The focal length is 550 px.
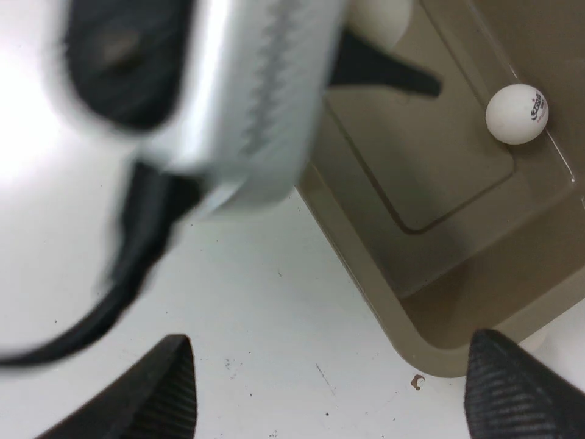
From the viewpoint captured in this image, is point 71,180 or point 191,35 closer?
point 191,35

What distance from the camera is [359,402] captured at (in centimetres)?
35.7

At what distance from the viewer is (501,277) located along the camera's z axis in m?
0.328

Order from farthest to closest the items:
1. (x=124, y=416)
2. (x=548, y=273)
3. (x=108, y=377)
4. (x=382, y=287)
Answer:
(x=108, y=377)
(x=548, y=273)
(x=382, y=287)
(x=124, y=416)

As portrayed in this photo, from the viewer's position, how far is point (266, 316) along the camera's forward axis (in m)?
0.356

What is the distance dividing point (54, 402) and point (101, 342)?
1.68 inches

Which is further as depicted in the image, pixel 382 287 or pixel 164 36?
pixel 382 287

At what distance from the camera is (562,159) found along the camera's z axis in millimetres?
389

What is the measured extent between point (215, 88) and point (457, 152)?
27.5cm

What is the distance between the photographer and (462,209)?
37.8 cm

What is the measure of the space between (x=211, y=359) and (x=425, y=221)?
0.550ft

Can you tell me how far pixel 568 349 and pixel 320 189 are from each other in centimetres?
23.4

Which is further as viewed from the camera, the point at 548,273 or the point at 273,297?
the point at 273,297

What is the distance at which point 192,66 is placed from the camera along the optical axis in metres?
0.144

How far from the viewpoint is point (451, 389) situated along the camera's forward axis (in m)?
0.366

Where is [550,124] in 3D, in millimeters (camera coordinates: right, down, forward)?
(182, -67, 387)

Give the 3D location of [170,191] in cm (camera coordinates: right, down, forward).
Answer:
(-3.4, -0.8, 15.5)

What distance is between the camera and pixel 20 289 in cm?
33.9

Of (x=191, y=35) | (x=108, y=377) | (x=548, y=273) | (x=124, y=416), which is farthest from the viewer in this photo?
(x=108, y=377)

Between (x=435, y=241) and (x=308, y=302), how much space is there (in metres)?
0.096

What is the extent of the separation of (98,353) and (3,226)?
3.77 inches

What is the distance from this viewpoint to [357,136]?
0.375 m

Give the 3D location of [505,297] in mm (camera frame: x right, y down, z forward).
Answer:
(118, 43, 302)
